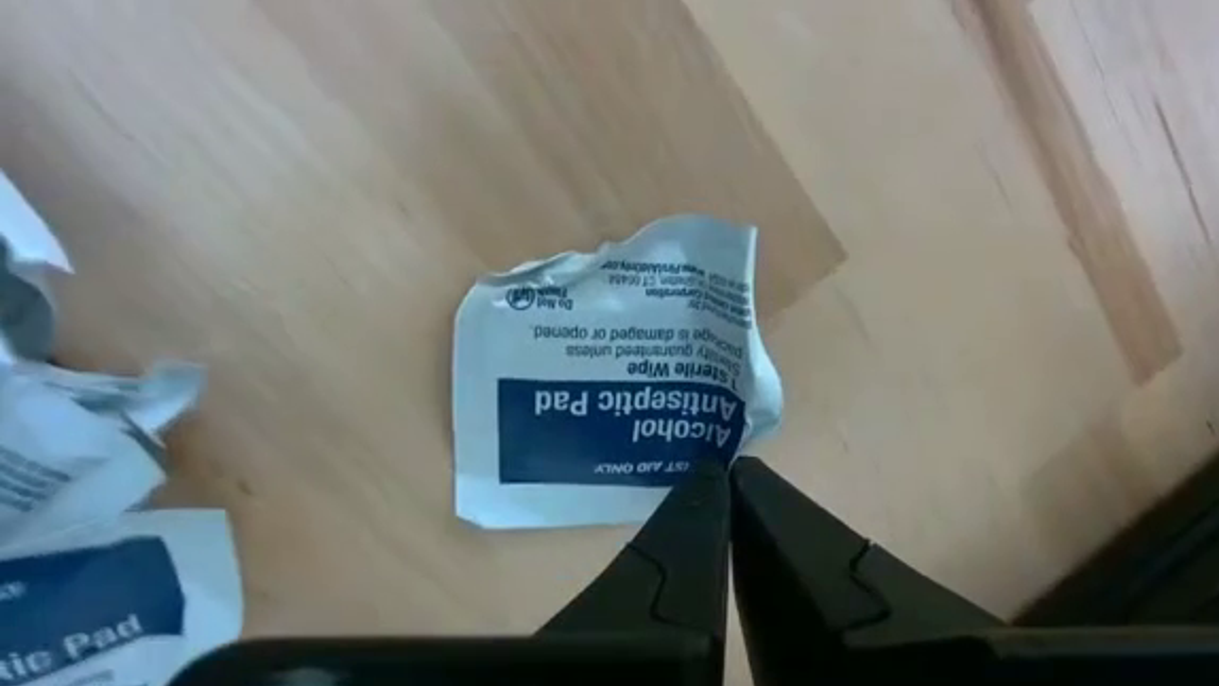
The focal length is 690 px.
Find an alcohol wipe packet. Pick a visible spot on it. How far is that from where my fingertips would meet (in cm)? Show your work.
Where the fingertips would meet: pixel (745, 491), depth ≈ 10.9 cm
Alcohol wipe packet: pixel (616, 379), depth ≈ 10.3 cm
Forward = object depth - fingertip depth = 10.3 - 10.9 = -0.6 cm
Right of the fingertips ≈ -2.0 cm
Down from the fingertips ≈ -1.8 cm
Distance = √(forward² + right² + down²) = √((-0.6)² + (-2.0)² + (-1.8)²) = 2.8 cm
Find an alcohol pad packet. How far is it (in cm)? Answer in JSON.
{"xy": [119, 591], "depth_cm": 8.9}
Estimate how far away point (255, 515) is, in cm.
10.0
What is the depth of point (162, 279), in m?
0.089
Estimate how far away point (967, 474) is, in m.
0.125
